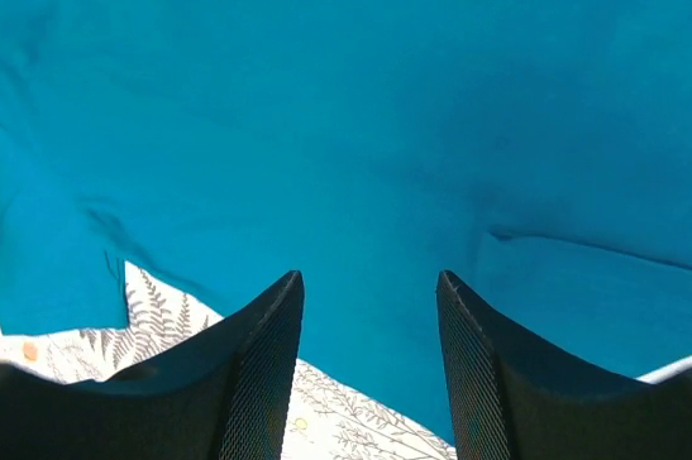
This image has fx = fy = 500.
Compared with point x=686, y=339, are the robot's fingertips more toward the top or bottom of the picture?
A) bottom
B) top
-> B
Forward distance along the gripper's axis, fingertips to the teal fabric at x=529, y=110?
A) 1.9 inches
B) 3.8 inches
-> B
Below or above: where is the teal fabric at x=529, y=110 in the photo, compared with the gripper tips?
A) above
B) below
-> A
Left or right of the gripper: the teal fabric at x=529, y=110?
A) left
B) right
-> B
